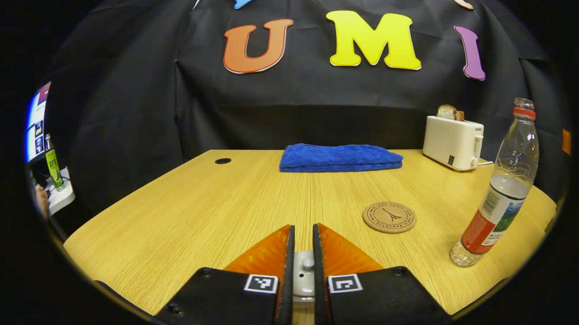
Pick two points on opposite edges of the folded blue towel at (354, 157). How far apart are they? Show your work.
Actual span: about 33.9 cm
Edge pixels: (281, 157), (403, 157)
Apparent span = 403 - 281 = 122 px
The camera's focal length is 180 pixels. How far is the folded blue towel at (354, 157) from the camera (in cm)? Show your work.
Distance from the camera = focal length * actual span / apparent span = 180 * 33.9 / 122 = 50.0 cm
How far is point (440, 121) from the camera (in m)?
0.441
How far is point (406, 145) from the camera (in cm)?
60.8
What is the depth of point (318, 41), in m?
0.559
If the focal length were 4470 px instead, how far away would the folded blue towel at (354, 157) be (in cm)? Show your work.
Distance from the camera = focal length * actual span / apparent span = 4470 * 33.9 / 122 = 1242.1 cm
